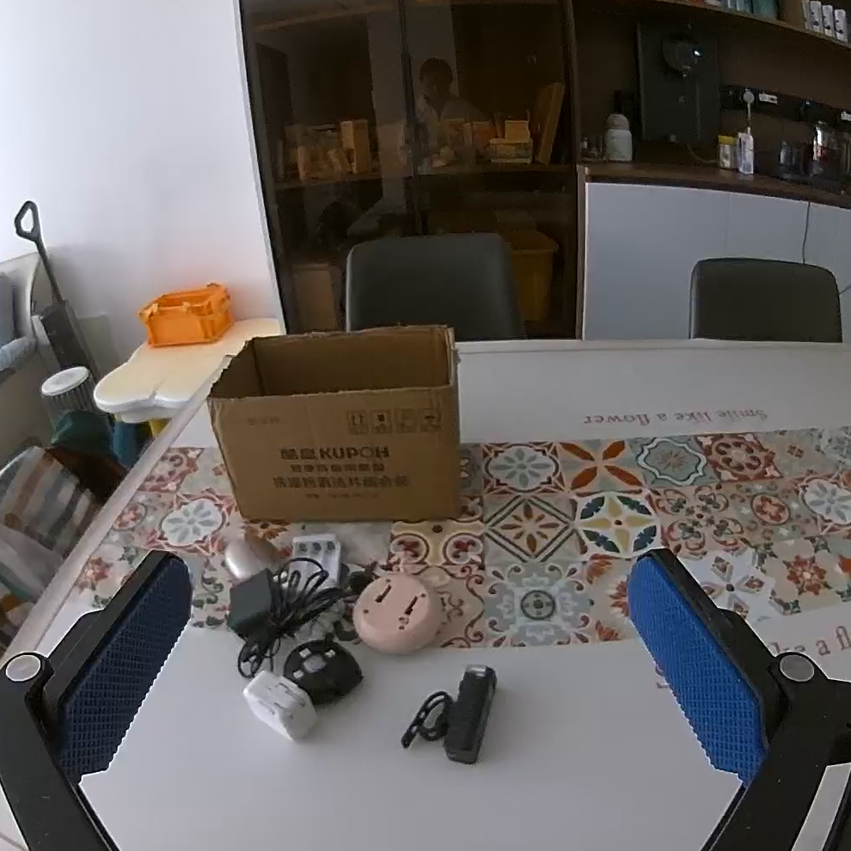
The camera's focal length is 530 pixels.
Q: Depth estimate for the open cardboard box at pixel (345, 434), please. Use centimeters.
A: That's 47.0 cm.
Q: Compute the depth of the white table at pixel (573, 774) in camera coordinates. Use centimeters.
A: 28.1 cm.
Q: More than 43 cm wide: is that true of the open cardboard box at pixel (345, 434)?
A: no
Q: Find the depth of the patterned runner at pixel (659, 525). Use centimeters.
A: It's about 47.8 cm away.
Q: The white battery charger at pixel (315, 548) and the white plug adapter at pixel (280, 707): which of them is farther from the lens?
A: I think the white battery charger.
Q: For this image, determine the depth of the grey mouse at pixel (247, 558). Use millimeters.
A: The camera is 457 mm from the grey mouse at pixel (247, 558).
